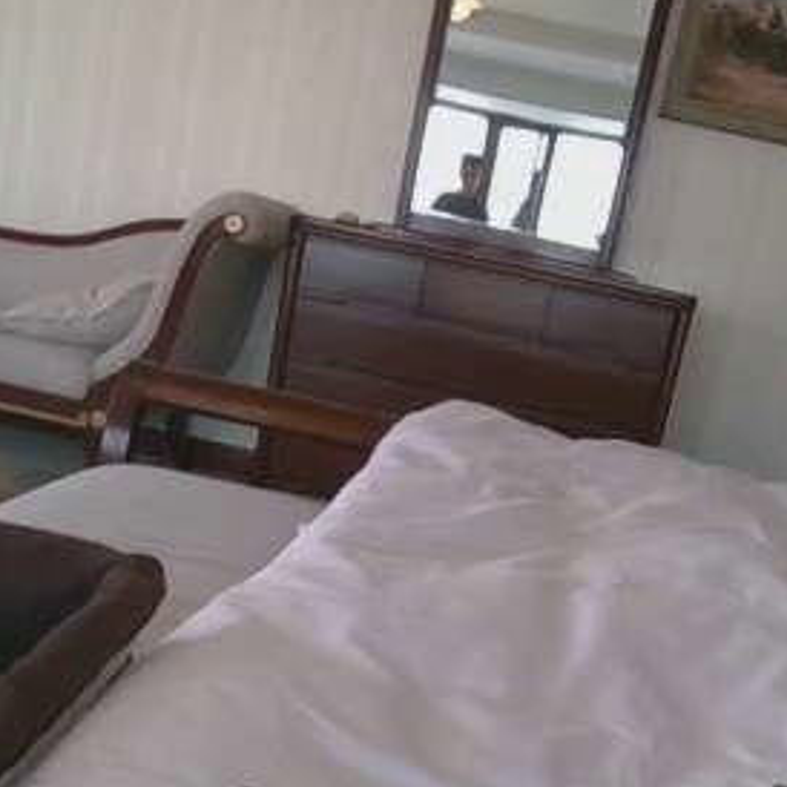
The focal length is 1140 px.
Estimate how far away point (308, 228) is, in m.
3.176
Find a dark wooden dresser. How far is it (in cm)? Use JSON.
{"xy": [397, 320], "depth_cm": 320.7}
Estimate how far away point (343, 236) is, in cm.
317.7
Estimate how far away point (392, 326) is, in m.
3.212
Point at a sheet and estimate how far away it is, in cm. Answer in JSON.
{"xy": [529, 679], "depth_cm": 68.9}
